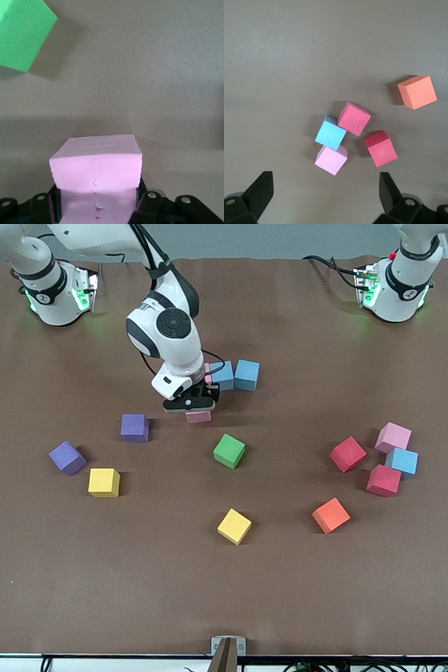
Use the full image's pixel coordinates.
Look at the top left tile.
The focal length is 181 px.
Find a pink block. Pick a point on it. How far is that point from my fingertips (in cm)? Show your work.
Where the fingertips would meet: at (100, 178), depth ≈ 16.4 cm
Pink block: at (96, 173), depth ≈ 12.3 cm
Ahead = object depth - fingertip depth = 12.3 - 16.4 = -4.1 cm
Right of the fingertips ≈ -0.1 cm
Down from the fingertips ≈ -1.8 cm
Total distance = √(ahead² + right² + down²) = √((-4.1)² + (-0.1)² + (-1.8)²) = 4.5 cm
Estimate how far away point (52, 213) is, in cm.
9.8
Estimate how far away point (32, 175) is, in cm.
18.6
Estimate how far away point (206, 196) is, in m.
0.182
